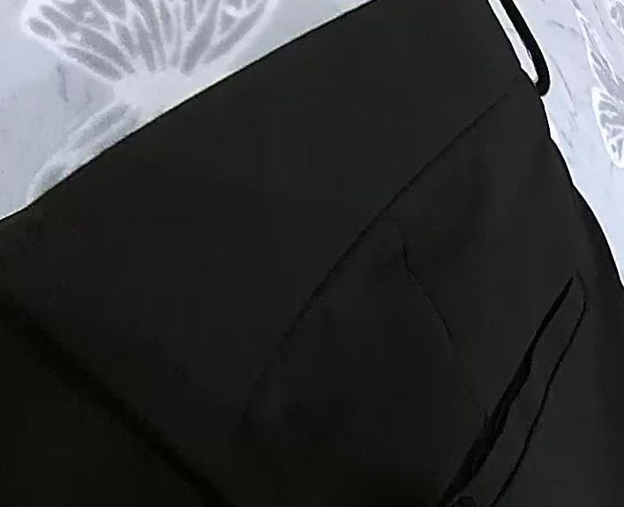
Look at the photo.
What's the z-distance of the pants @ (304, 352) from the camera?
Its depth is about 5.1 in.

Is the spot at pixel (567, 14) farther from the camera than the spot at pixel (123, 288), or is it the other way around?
The spot at pixel (567, 14) is further.

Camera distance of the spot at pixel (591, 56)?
I'd estimate 12.1 in.

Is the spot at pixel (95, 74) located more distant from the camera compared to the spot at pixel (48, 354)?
yes

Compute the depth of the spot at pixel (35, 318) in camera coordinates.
3.7 in.

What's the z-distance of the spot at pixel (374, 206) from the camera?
The camera is 6.1 in from the spot at pixel (374, 206).

